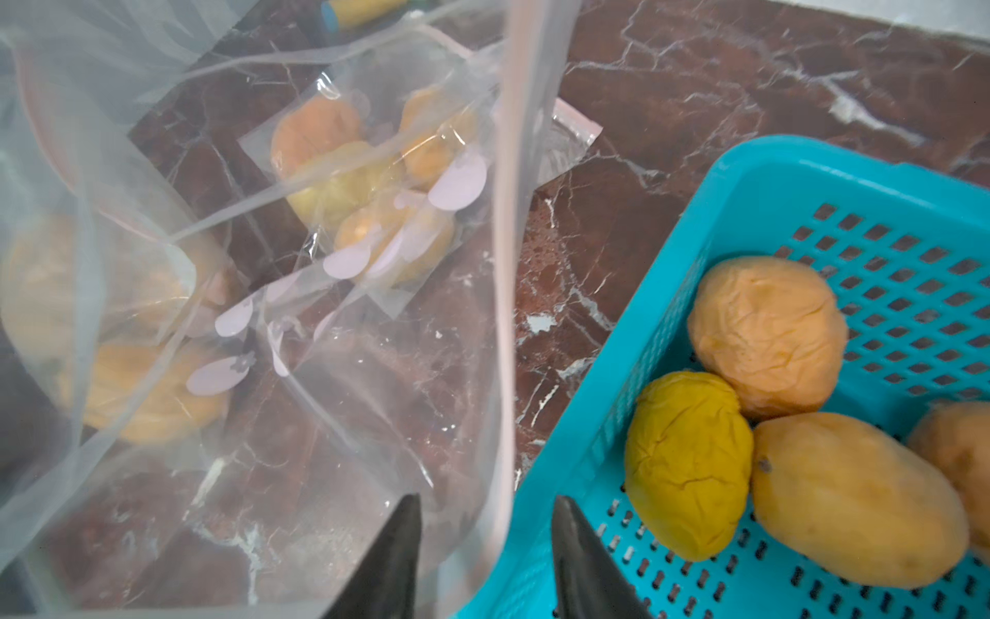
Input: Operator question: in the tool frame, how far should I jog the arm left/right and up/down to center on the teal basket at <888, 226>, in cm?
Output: Right: 18 cm, then up: 5 cm
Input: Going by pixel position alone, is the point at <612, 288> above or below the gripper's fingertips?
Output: Above
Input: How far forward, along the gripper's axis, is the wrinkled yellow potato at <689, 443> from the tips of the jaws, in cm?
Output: Around 6 cm
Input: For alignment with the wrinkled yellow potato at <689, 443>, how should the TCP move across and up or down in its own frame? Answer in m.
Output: Right: 0.10 m, then down: 0.04 m
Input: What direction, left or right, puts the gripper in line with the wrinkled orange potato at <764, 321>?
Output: Right
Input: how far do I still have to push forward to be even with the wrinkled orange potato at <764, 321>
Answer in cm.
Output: Around 9 cm
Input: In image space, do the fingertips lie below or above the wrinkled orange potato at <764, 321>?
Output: Below
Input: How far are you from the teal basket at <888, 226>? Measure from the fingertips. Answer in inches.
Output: Around 8 in
